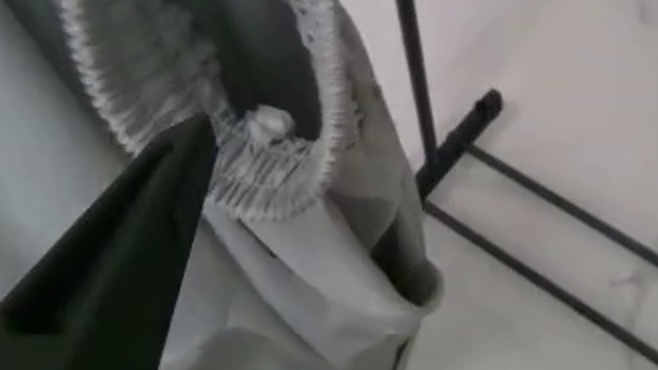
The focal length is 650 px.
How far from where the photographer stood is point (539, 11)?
131.8 cm

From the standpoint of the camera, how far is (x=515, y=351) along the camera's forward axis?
39.58 inches

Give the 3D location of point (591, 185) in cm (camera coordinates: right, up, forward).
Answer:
(46.5, 0.0, 110.3)

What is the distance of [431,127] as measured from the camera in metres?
1.05

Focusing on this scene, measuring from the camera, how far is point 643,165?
109.9 cm

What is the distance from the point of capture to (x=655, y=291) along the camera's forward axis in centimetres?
98.9

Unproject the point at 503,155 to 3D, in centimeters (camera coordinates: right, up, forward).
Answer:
(32.3, 5.7, 117.0)

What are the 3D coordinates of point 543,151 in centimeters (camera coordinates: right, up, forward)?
(39.5, 6.3, 115.6)

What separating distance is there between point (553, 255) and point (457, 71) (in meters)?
0.43

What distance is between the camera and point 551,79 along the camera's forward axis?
1.23 m

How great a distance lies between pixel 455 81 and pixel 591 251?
1.429 feet

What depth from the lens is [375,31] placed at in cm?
137.8

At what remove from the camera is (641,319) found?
38.43 inches

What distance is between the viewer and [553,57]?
1.25 m
